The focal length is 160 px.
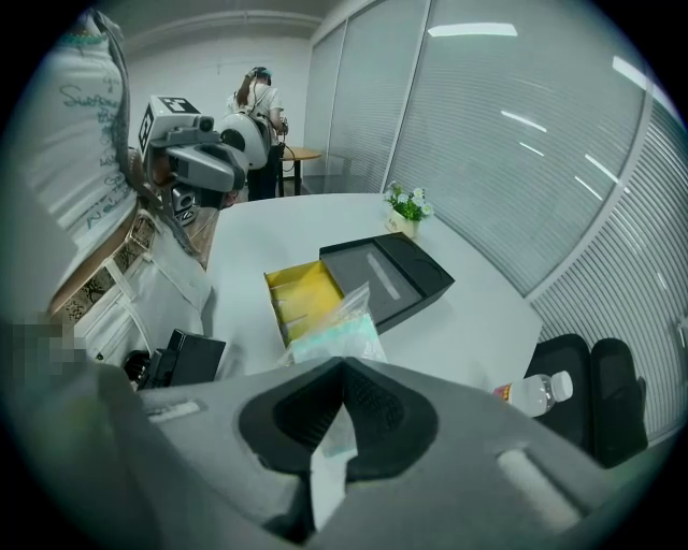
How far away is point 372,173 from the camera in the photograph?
3.859 feet

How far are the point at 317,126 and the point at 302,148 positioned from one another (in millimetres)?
372

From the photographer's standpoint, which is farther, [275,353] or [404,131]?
[404,131]

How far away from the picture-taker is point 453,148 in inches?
23.66

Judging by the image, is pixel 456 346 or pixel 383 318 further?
pixel 456 346

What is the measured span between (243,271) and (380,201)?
724mm

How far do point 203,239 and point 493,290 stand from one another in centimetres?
262.2

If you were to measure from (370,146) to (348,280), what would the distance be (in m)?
1.323

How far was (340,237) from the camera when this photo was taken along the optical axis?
51.8 cm

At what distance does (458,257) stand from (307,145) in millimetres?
2758

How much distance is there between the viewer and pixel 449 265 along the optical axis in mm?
515

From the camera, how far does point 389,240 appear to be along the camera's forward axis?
41.4 cm

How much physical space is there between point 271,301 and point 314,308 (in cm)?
9.1

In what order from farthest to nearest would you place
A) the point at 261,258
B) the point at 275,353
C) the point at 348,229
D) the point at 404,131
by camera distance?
1. the point at 404,131
2. the point at 348,229
3. the point at 261,258
4. the point at 275,353

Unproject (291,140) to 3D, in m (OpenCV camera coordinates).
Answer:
(-0.907, -2.311, 2.190)

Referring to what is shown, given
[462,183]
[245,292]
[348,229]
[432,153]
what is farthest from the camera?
[432,153]

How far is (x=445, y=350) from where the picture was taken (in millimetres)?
305

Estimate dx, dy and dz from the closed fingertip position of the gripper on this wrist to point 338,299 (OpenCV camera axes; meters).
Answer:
(-0.009, -0.004, 0.243)

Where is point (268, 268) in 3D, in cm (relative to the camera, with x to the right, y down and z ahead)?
(-19.6, -2.2, 38.8)

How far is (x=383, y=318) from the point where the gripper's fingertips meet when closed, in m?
0.180

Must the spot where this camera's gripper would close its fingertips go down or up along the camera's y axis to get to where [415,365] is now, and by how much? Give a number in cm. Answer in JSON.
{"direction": "down", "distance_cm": 12.0}

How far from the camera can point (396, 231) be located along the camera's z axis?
0.567 m

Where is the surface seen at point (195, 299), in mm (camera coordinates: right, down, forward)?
(-276, 41, 234)

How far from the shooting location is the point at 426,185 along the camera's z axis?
0.821 metres

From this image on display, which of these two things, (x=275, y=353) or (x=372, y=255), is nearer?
(x=275, y=353)

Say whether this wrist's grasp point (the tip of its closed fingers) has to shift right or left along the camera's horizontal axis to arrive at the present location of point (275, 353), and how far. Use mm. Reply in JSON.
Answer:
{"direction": "left", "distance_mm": 117}

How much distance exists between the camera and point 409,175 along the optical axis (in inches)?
35.51
